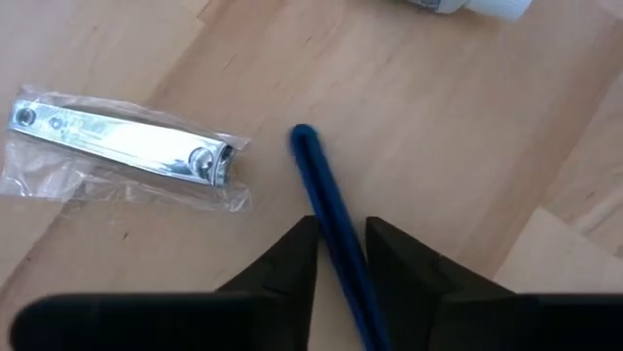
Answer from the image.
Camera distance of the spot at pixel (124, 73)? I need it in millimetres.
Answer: 114 mm
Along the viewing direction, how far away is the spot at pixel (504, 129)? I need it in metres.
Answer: 0.113 m
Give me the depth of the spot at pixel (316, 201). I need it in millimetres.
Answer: 108 mm
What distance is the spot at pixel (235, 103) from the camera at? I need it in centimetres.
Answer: 11.3 cm
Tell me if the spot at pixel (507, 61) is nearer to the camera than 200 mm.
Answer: yep
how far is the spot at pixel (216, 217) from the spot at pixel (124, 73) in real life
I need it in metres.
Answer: 0.063 m
